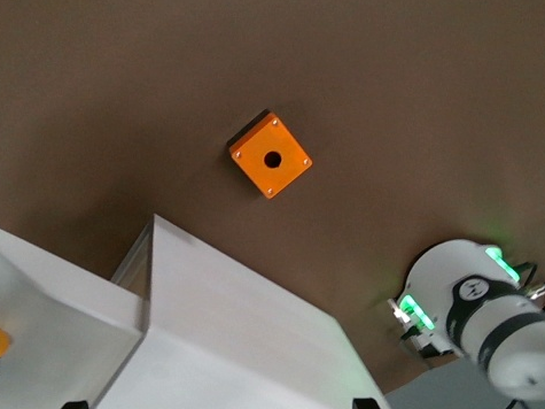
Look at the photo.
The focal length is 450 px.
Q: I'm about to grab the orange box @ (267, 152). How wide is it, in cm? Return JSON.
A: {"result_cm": 7.3}
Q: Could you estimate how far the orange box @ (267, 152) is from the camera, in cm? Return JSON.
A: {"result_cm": 55.1}
